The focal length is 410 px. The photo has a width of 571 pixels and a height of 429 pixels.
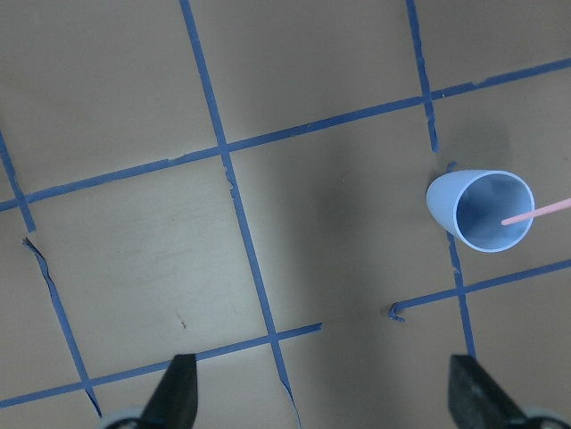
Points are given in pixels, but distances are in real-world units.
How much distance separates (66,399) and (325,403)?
0.327m

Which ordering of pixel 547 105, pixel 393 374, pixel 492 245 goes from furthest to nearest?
pixel 393 374, pixel 547 105, pixel 492 245

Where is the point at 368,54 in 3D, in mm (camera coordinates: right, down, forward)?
(91, -181, 464)

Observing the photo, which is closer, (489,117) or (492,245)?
(492,245)

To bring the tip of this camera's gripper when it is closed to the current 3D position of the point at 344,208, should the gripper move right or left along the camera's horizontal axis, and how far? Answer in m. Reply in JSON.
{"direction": "right", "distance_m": 0.055}

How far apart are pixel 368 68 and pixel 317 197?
157 mm

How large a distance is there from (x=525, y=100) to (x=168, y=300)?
19.02 inches

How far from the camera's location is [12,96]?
1.499ft

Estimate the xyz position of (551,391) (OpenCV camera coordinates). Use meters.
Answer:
(0.349, 0.232, 0.543)

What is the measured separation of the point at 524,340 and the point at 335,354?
243 millimetres

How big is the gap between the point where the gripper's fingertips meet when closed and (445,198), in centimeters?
30.5

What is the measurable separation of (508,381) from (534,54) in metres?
0.406

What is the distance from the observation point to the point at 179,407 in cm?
12.3

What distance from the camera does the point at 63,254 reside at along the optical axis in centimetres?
48.8

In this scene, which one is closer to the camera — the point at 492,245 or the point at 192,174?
the point at 492,245

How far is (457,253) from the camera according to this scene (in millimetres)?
507

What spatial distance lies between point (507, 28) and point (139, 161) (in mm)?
443

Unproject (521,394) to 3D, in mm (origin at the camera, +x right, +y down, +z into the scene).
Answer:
(307, 234, 542)

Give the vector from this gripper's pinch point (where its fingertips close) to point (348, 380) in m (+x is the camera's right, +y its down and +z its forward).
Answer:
(0.065, 0.152, 0.369)

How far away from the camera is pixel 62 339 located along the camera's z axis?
19.90 inches

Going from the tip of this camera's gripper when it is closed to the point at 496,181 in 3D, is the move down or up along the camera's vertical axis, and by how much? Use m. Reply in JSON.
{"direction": "up", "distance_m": 0.092}

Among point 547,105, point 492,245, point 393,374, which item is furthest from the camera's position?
point 393,374

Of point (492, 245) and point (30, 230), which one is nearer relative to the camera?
point (492, 245)

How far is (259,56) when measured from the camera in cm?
46.0

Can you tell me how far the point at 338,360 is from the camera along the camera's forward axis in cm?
52.4

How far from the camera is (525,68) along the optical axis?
1.552 ft

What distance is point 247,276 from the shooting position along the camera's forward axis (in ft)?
1.645
